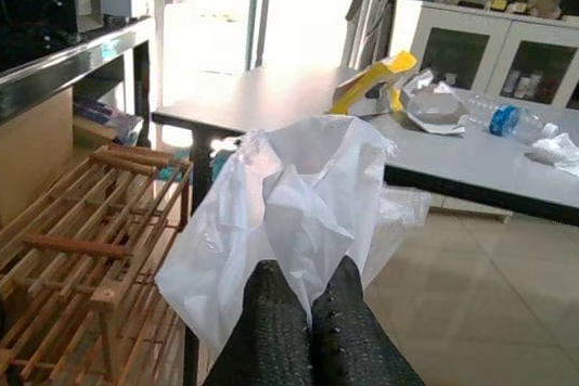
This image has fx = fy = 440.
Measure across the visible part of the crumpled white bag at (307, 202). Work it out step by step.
Real size ~ 7.6 cm
Endpoints: (180, 314), (382, 137)
Size in pixels = sqrt((382 - 180)**2 + (314 - 137)**2) = 269 px
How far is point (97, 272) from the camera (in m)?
0.710
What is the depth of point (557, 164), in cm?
56.0
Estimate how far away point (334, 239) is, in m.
0.086
